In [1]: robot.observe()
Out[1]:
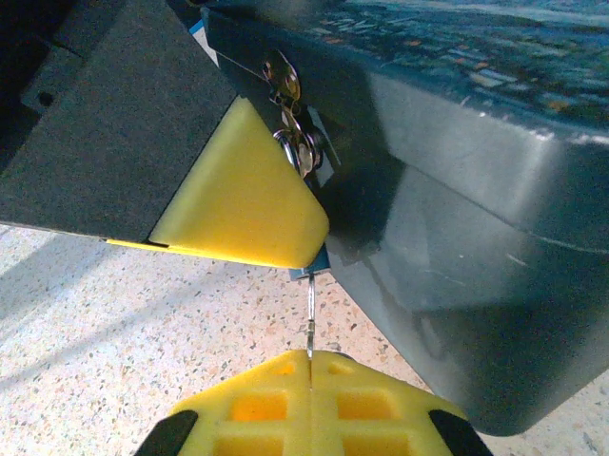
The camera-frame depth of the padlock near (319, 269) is ten centimetres.
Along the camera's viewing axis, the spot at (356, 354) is sixteen centimetres out.
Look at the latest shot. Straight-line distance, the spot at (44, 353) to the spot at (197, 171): twenty-six centimetres.
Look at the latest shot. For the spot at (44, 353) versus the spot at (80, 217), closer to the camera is the spot at (80, 217).
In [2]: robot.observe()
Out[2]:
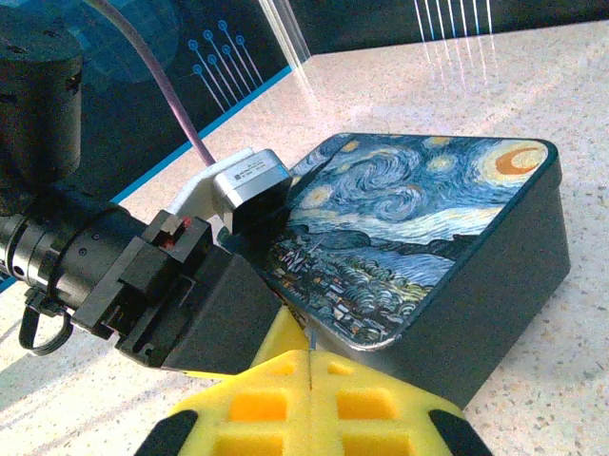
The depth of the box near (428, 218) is seventeen centimetres.
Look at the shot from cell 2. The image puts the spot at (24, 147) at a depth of fifteen centimetres.
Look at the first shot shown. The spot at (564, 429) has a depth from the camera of twelve centimetres.
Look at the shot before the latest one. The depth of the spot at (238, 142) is eight centimetres.
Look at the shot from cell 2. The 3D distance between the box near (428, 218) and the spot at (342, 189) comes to seven centimetres.
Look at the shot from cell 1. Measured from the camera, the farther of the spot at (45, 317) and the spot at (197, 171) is the spot at (45, 317).
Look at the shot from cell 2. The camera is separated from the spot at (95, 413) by thirty centimetres.
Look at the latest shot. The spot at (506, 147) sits eighteen centimetres from the camera.
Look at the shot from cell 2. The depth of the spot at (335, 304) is sixteen centimetres.
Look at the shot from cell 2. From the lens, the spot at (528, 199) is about fifteen centimetres away.
